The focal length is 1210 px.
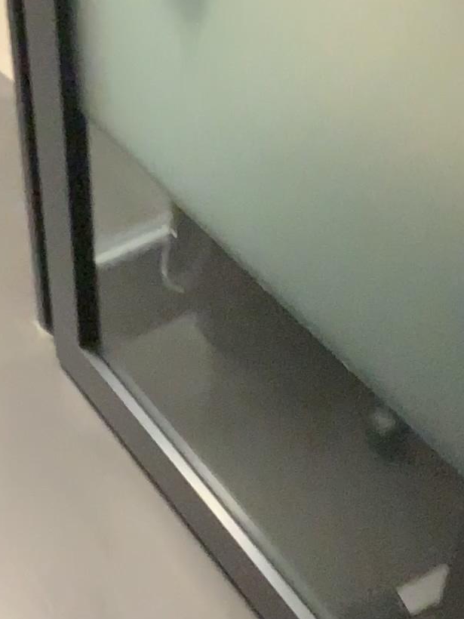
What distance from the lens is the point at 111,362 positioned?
188cm

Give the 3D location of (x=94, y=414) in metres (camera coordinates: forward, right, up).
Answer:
(1.81, -0.21, -0.16)

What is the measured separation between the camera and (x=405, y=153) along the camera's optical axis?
98cm

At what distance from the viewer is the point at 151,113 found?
1355 mm

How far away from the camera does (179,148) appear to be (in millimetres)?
1328

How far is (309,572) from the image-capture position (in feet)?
5.27

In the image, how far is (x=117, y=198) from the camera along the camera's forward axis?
2212 mm

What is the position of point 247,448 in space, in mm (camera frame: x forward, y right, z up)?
(1798, 23, -206)

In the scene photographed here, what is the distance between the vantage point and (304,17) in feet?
3.41

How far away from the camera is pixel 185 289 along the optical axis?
186 centimetres

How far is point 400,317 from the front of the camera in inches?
42.0
